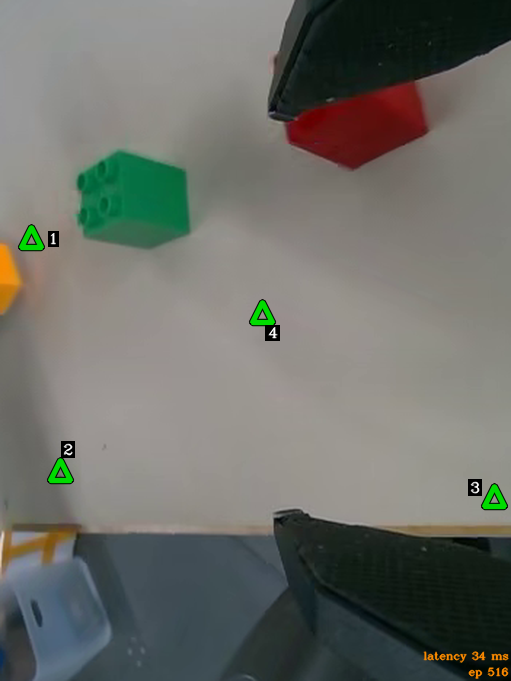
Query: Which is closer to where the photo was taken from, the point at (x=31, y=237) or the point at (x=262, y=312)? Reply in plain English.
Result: It looks like the point at (x=262, y=312) is nearer.
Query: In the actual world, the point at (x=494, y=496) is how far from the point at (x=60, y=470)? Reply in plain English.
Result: My estimate is 24.4 centimetres.
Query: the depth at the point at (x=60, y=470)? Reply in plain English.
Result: 33.0 centimetres or so.
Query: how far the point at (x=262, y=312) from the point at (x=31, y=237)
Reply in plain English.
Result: Close to 19.3 centimetres.
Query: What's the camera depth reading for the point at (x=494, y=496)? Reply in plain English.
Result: The point at (x=494, y=496) sits about 17.2 centimetres away.
